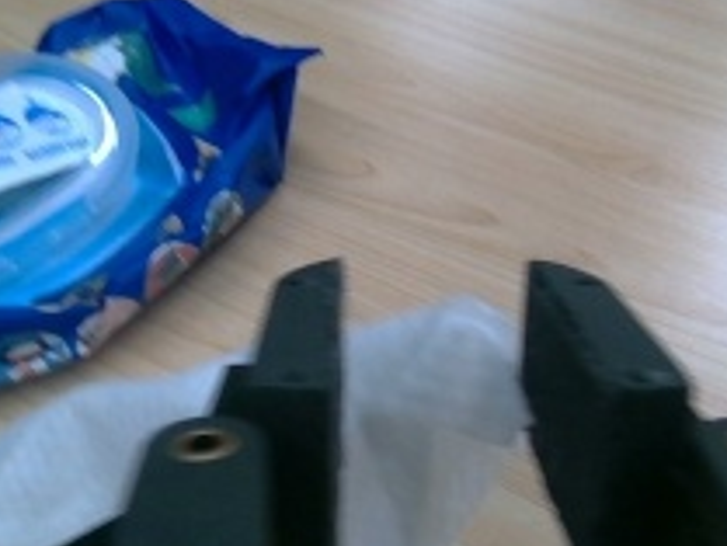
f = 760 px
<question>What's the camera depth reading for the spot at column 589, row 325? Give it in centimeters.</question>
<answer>It's about 8.4 centimeters away.</answer>
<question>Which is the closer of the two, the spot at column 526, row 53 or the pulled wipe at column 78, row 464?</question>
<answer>The nearer one is the pulled wipe at column 78, row 464.</answer>
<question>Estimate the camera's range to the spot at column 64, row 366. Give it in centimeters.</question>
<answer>Depth: 21.3 centimeters.</answer>
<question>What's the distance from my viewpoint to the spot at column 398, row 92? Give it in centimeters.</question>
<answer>About 32.1 centimeters.</answer>
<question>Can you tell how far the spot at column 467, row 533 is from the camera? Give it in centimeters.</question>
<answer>Approximately 18.2 centimeters.</answer>
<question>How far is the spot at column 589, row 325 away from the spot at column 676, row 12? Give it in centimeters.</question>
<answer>36.2 centimeters</answer>
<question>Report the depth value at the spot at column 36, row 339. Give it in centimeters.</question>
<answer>Roughly 20.0 centimeters.</answer>
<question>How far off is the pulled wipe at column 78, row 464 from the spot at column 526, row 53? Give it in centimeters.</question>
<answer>My estimate is 26.8 centimeters.</answer>
